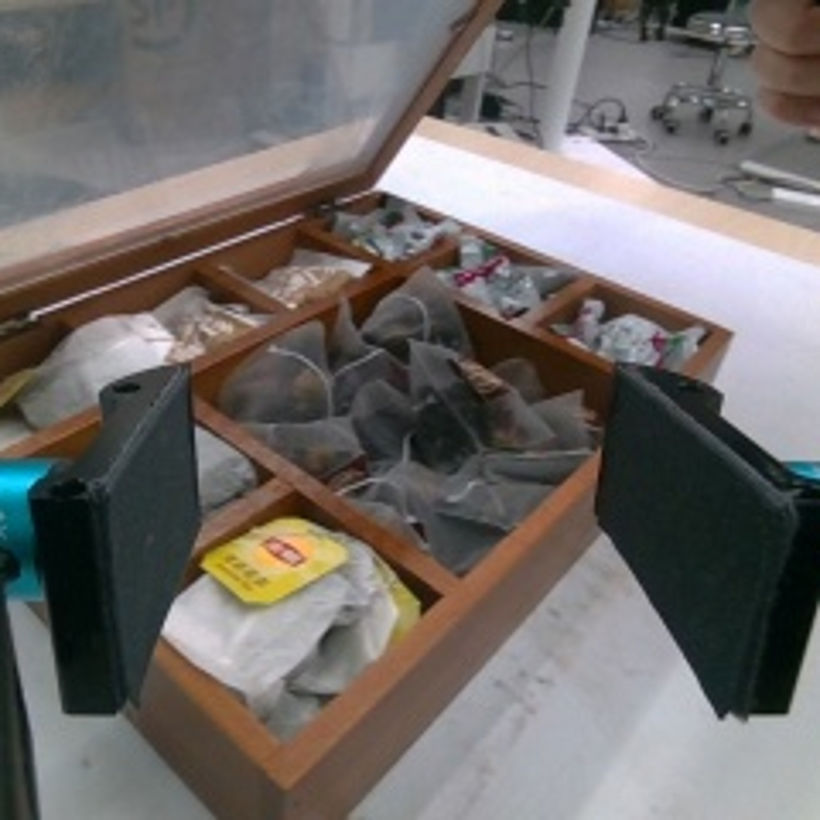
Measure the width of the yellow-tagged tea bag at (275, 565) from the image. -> approx. 3.3 cm
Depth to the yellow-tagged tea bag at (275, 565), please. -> approx. 19.2 cm
